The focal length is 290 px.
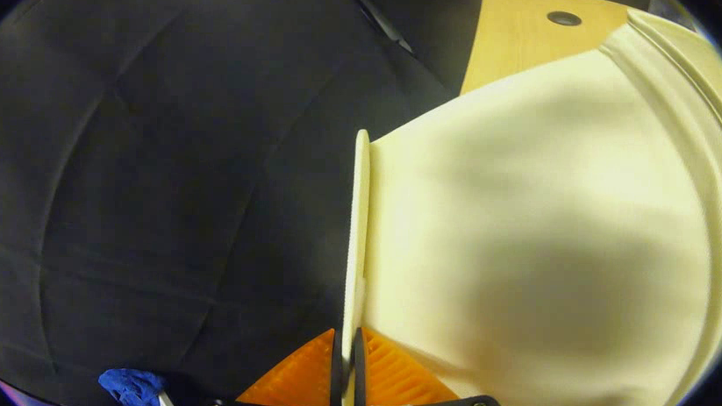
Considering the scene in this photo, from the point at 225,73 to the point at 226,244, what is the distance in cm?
37.0

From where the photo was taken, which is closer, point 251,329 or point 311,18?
point 311,18

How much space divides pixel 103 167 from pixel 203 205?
8.04 inches

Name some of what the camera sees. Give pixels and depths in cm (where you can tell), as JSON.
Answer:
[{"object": "crumpled blue scrap", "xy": [133, 392]}, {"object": "storage box", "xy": [550, 243]}, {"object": "dark cloth wall", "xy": [146, 155], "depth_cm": 36.1}]

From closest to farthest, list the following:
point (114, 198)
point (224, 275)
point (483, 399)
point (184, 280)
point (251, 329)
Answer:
1. point (483, 399)
2. point (114, 198)
3. point (184, 280)
4. point (224, 275)
5. point (251, 329)

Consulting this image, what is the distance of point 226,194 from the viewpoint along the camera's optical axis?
49.4 centimetres

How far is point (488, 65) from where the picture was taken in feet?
1.016

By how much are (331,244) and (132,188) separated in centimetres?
48.2

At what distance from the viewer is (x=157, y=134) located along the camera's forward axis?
0.366m

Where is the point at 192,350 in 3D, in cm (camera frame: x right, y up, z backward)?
(-37.4, -37.2, -47.9)

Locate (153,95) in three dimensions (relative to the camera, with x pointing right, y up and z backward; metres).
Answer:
(-0.325, 0.205, -0.340)

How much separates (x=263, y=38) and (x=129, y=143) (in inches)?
12.79

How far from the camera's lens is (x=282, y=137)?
1.795ft

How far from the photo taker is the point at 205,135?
0.435 metres

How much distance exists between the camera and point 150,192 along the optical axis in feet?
1.237

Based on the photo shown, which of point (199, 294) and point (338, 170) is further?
point (338, 170)

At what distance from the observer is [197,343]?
1.599ft

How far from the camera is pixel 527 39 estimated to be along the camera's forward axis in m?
0.287
